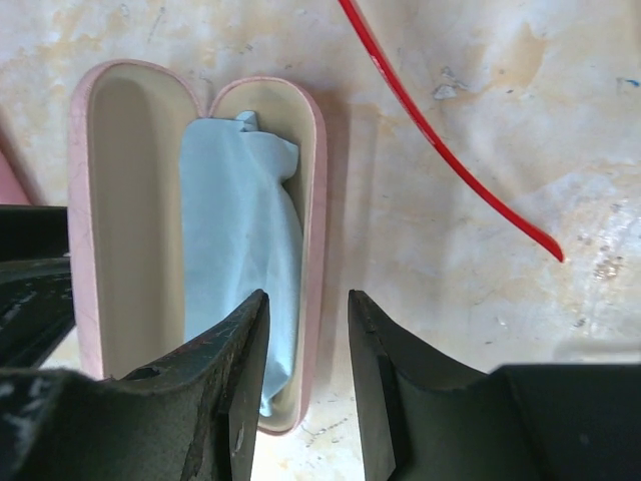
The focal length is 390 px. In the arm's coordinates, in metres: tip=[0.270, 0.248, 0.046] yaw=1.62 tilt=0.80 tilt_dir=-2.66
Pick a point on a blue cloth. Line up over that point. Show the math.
Blue cloth: pixel (241, 225)
Spot straight below the gripper: (330, 284)
Offset right in the picture ≈ -0.033 m
Offset up in the picture ≈ 0.025 m
Picture right, in the arm's axes = (cos(yaw), sin(yaw)) = (cos(1.62), sin(1.62)) = (-0.049, 0.999)
Picture up, in the arm's axes = (-sin(yaw), cos(yaw)) = (-0.999, -0.049)
Move = offset right × picture right + offset up × picture up = -0.033 × (-0.049, 0.999) + 0.025 × (-0.999, -0.049) = (-0.023, -0.034) m
Target = tip + move = (0.270, 0.248) + (-0.023, -0.034) = (0.247, 0.214) m
Length of the move = √((-0.023)² + (-0.034)²) = 0.041 m
Lined up before moving (within 0.02 m)? 0.041 ≥ 0.02, so no
